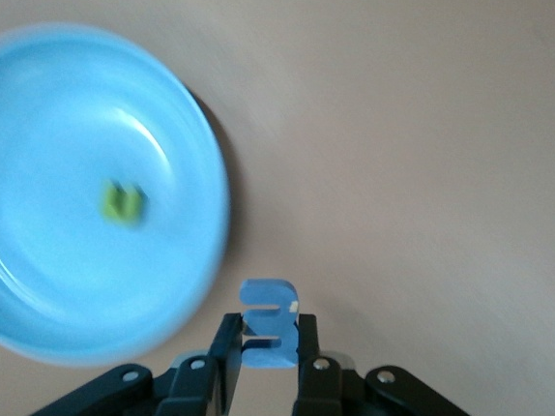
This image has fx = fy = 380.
Prompt: camera to the spot at pixel (273, 230) distance pls
Response: 24.0 centimeters

Prompt: Measure how far the spot at pixel (60, 141) and the spot at pixel (133, 304) are from each other.
Response: 11.6 centimeters

Prompt: If I'm looking through this camera, how far away is the spot at pixel (375, 268)?
Response: 23.4 centimeters

Prompt: What's the distance from my viewpoint to the spot at pixel (199, 346)?
Response: 25.0 centimeters

Prompt: How far from the camera would you say the spot at pixel (133, 304) is?
Response: 24.3 centimeters

